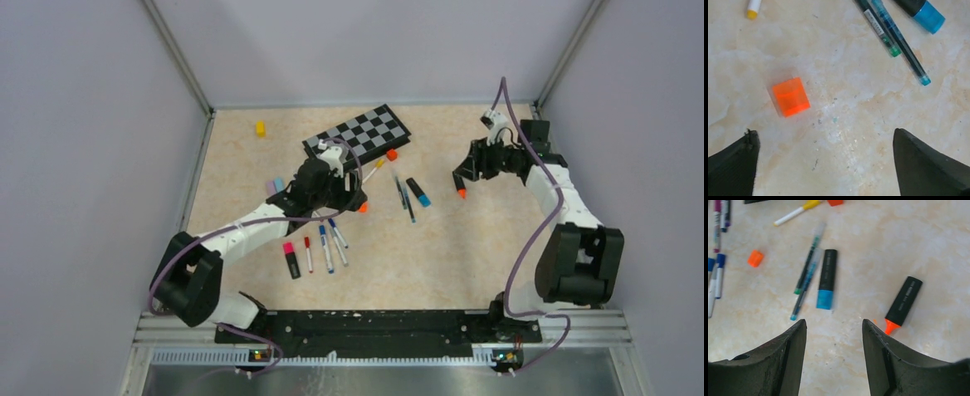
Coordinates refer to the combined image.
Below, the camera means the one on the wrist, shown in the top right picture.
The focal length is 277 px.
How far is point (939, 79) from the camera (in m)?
0.324
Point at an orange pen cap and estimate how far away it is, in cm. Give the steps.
Pixel: (791, 97)
Endpoints: (784, 81), (796, 113)
Size in pixels = √((796 - 784)² + (113 - 81)²) = 34 px
Real size ≈ 3.1 cm
Depth = focal length · real size / size in pixels = 277 · 3.1 / 34 = 25.3 cm
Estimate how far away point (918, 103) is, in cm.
31.0
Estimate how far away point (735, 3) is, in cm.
25.0
